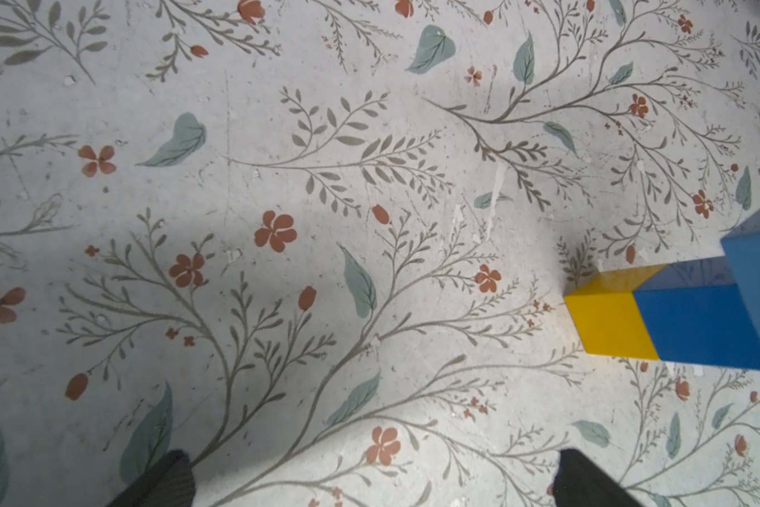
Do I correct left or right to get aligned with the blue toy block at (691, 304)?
right
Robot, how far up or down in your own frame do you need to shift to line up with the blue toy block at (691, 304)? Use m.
up: 0.004m
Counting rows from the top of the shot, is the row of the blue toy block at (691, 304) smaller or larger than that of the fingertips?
smaller
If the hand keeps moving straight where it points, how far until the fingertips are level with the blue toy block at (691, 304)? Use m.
around 0.062m
